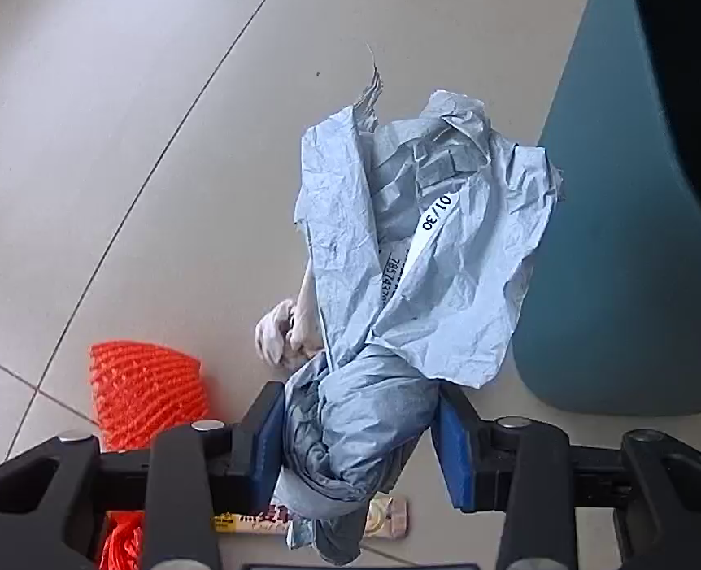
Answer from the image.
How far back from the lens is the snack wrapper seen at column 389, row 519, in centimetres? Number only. 37.9
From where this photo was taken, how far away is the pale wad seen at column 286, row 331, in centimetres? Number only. 40.1
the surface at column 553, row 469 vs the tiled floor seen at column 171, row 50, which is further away tiled floor seen at column 171, row 50
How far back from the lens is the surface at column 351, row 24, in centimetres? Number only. 53.3
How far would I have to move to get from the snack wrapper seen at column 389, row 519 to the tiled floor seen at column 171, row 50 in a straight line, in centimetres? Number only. 44.8
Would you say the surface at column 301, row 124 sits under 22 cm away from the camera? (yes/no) No
